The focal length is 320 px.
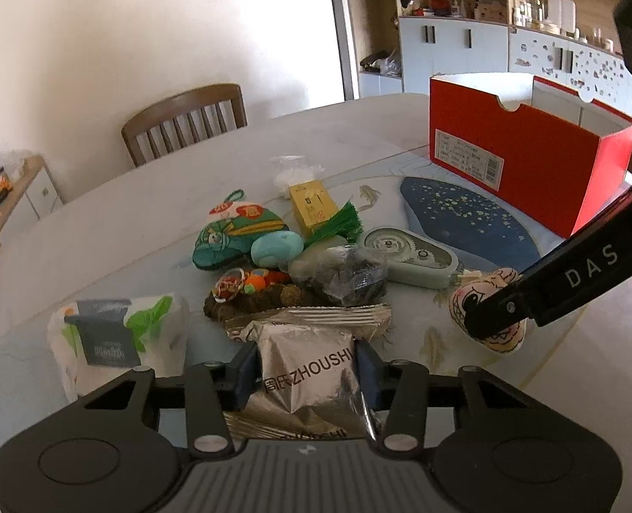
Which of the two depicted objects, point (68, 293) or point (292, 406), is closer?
point (292, 406)

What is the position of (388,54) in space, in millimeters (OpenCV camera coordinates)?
(702, -1939, 2616)

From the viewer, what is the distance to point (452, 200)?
12.16 inches

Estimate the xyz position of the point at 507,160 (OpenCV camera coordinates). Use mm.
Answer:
(194, -99, 277)

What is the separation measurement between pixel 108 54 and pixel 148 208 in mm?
895

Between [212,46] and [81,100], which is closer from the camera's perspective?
[81,100]

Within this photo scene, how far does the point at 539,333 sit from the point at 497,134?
0.20m

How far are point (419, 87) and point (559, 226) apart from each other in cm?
256.5

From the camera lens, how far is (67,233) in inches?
14.85

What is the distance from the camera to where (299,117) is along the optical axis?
57.2 centimetres

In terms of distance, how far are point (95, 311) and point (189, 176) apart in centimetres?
31.1

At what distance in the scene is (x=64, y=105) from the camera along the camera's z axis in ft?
2.55

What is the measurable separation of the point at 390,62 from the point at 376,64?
0.664 ft

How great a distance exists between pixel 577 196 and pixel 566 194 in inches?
0.48

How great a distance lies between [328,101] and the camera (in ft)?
4.47

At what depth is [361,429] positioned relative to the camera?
0.395 feet

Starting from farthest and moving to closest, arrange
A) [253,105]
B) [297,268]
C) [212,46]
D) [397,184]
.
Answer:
[253,105] → [212,46] → [397,184] → [297,268]

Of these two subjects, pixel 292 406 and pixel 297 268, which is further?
pixel 297 268

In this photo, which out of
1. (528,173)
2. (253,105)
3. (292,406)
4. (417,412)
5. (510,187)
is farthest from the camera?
(253,105)

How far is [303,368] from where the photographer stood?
0.14 metres

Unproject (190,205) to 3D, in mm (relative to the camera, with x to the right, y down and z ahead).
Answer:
(-149, -62, 366)

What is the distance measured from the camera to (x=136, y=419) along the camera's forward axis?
0.201ft

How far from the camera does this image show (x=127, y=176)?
48.9cm
